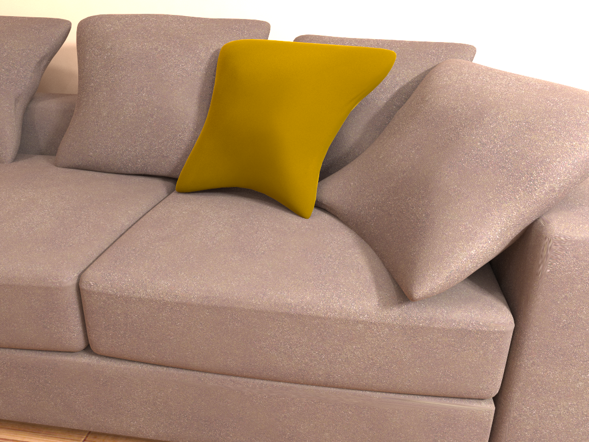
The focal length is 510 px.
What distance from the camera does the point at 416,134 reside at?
133 cm

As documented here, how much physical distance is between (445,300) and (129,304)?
734 mm

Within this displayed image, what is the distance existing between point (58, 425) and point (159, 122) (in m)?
1.00

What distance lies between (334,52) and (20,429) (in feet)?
4.74

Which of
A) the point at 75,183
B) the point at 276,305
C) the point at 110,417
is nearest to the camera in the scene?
the point at 276,305

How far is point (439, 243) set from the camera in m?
1.09

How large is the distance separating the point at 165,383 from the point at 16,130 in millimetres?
1325

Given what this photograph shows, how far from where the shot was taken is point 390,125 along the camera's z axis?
4.95 feet

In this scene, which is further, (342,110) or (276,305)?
(342,110)

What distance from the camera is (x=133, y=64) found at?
1809 millimetres

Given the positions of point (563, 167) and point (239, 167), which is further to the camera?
point (239, 167)

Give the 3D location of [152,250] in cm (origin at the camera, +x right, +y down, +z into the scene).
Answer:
(-37, 8, 132)

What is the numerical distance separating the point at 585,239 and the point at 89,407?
1.27m

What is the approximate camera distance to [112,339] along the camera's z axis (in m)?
1.27

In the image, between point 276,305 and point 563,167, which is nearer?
point 563,167

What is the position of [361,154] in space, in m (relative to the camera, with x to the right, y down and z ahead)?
(0.20, -0.20, 1.55)

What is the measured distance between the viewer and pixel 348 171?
4.92ft

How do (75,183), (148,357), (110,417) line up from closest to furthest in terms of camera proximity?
(148,357) → (110,417) → (75,183)

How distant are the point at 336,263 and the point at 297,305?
0.56 ft

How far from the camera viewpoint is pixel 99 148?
186 centimetres

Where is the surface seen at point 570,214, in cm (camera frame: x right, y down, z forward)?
(58, -1, 107)

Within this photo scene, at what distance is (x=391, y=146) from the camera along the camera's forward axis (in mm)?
1386

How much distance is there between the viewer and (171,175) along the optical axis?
72.8 inches
